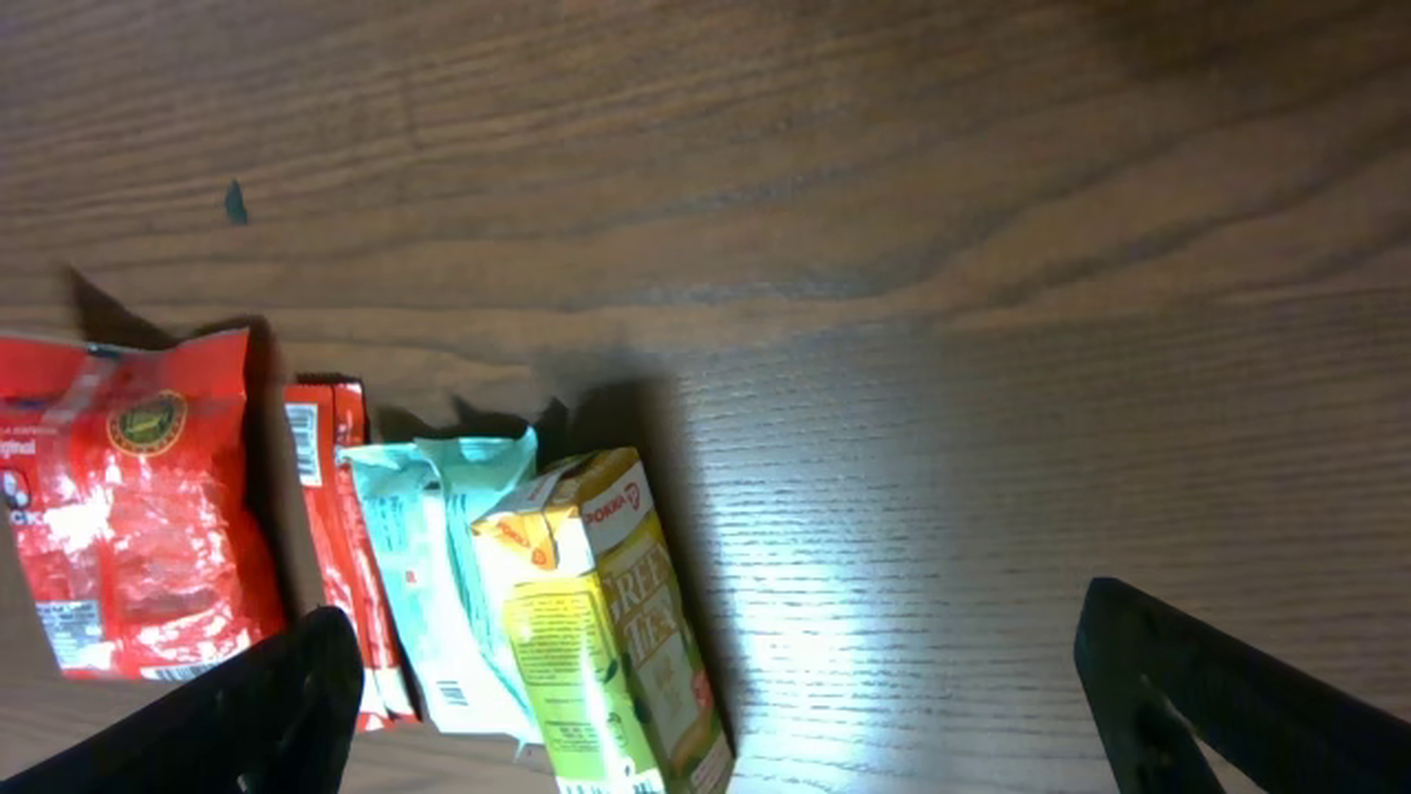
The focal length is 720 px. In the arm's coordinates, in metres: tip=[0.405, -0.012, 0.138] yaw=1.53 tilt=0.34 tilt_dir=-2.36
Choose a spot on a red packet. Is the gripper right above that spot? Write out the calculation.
Red packet: pixel (325, 409)
Going straight down, the gripper lands at: (816, 415)
Offset right in the picture ≈ -0.192 m
Offset up in the picture ≈ -0.010 m
Picture right, in the arm's axes = (cos(yaw), sin(yaw)) = (cos(1.53), sin(1.53)) = (0.041, 0.999)
Picture up, in the arm's axes = (-sin(yaw), cos(yaw)) = (-0.999, 0.041)
Move = offset right * picture right + offset up * picture up = -0.192 * (0.041, 0.999) + (-0.010) * (-0.999, 0.041) = (0.002, -0.192) m
Goal = tip + move = (0.405, -0.012) + (0.002, -0.192) = (0.407, -0.204) m
Distance to move = sqrt(0.002^2 + (-0.192)^2) = 0.192 m
Lined up (within 0.02 m)? 0.192 >= 0.02, so no
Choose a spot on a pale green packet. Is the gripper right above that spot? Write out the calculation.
Pale green packet: pixel (413, 475)
Going straight down, the gripper lands at: (816, 415)
Offset right in the picture ≈ -0.142 m
Offset up in the picture ≈ -0.028 m
Picture right, in the arm's axes = (cos(yaw), sin(yaw)) = (cos(1.53), sin(1.53)) = (0.041, 0.999)
Picture up, in the arm's axes = (-sin(yaw), cos(yaw)) = (-0.999, 0.041)
Move = offset right * picture right + offset up * picture up = -0.142 * (0.041, 0.999) + (-0.028) * (-0.999, 0.041) = (0.022, -0.143) m
Goal = tip + move = (0.405, -0.012) + (0.022, -0.143) = (0.427, -0.155) m
Distance to move = sqrt(0.022^2 + (-0.143)^2) = 0.145 m
Lined up (within 0.02 m)? 0.145 >= 0.02, so no
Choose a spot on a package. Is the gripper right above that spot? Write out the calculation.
Package: pixel (144, 552)
Going straight down, the gripper lands at: (816, 415)
Offset right in the picture ≈ -0.258 m
Offset up in the picture ≈ -0.066 m
Picture right, in the arm's axes = (cos(yaw), sin(yaw)) = (cos(1.53), sin(1.53)) = (0.041, 0.999)
Picture up, in the arm's axes = (-sin(yaw), cos(yaw)) = (-0.999, 0.041)
Move = offset right * picture right + offset up * picture up = -0.258 * (0.041, 0.999) + (-0.066) * (-0.999, 0.041) = (0.055, -0.260) m
Goal = tip + move = (0.405, -0.012) + (0.055, -0.260) = (0.460, -0.272) m
Distance to move = sqrt(0.055^2 + (-0.260)^2) = 0.266 m
Lined up (within 0.02 m)? 0.266 >= 0.02, so no
